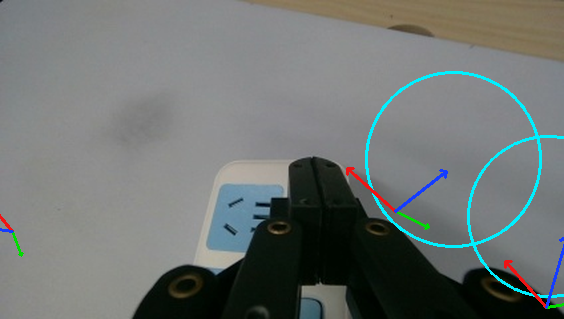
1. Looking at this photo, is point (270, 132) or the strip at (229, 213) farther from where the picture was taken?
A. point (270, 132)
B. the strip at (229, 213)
A
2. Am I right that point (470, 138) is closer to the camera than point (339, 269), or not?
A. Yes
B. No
B
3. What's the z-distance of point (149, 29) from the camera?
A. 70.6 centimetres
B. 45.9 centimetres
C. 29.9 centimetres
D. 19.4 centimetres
C
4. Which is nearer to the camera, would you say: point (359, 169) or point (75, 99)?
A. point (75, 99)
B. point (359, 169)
B
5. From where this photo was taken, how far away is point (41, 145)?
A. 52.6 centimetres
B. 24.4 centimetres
B
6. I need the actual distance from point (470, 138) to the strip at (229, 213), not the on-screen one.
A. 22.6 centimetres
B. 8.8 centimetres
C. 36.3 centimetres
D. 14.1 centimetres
D
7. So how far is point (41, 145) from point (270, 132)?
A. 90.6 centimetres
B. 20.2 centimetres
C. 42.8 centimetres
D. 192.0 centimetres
B
